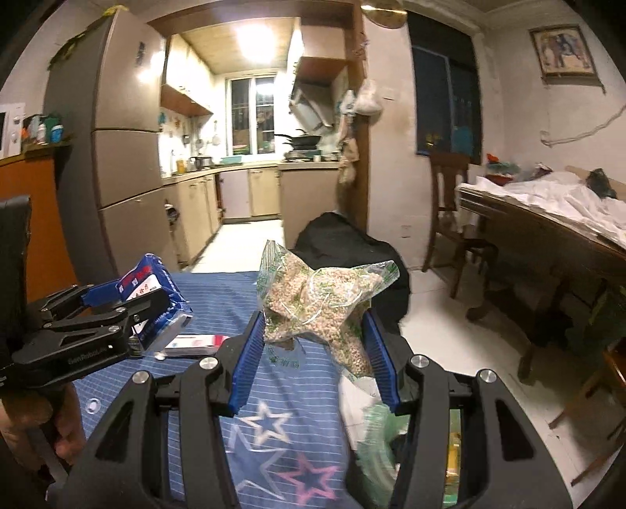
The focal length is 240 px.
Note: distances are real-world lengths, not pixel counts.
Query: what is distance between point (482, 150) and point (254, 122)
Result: 306.8cm
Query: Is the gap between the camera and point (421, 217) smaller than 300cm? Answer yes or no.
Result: Yes
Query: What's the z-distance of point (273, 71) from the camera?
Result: 268.1cm
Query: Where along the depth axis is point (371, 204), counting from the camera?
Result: 152.1cm
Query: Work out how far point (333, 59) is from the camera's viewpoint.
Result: 134.2cm
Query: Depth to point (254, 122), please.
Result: 314.6cm
